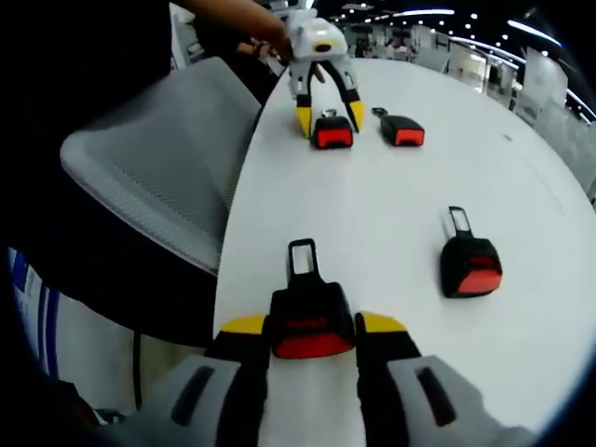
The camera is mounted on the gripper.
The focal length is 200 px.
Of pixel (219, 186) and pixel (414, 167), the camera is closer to pixel (414, 167).
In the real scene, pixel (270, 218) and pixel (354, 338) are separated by 132 mm, point to point.
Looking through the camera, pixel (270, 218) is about 190 mm away.
